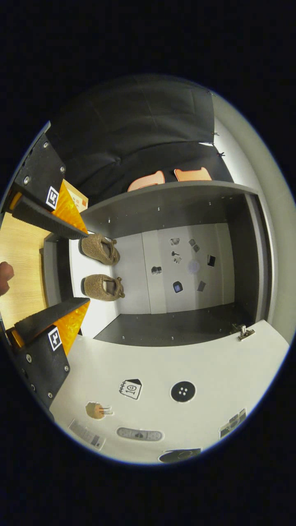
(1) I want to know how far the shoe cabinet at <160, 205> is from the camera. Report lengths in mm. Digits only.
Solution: 300
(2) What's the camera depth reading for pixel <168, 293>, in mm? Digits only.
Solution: 512
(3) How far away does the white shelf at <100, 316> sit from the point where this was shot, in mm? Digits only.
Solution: 416
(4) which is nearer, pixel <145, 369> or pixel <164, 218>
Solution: pixel <145, 369>
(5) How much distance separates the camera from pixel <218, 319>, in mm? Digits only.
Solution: 340
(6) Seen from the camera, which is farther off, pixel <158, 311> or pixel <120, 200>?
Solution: pixel <158, 311>
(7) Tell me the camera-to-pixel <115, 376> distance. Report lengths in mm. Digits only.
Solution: 165
